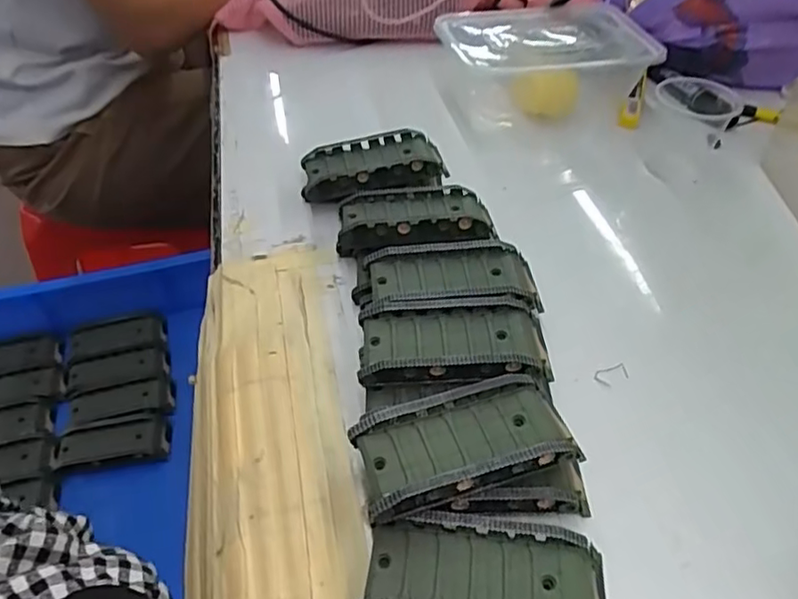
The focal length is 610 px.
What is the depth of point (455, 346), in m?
0.309
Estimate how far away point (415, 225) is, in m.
0.378
